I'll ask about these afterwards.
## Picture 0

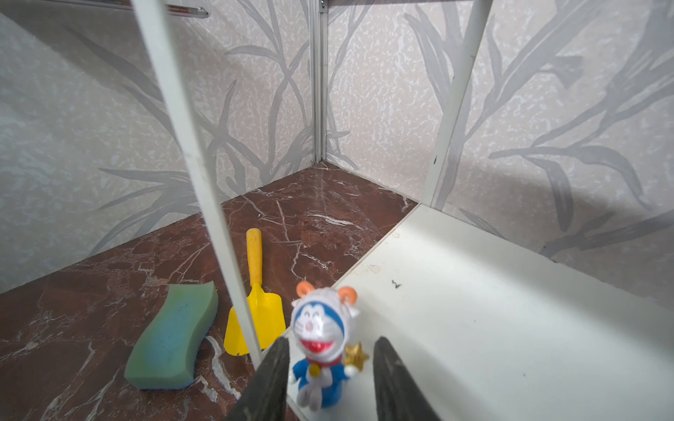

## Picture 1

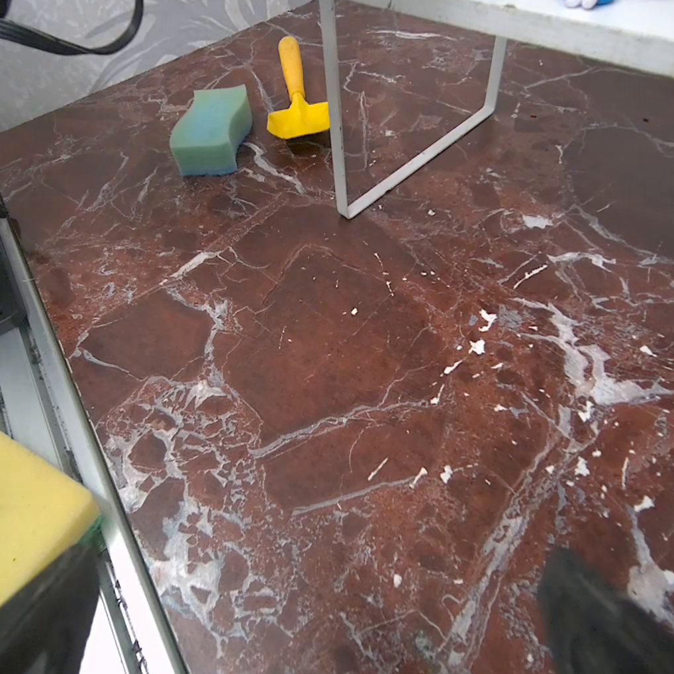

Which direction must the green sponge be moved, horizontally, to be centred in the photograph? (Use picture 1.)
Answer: right
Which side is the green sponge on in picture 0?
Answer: left
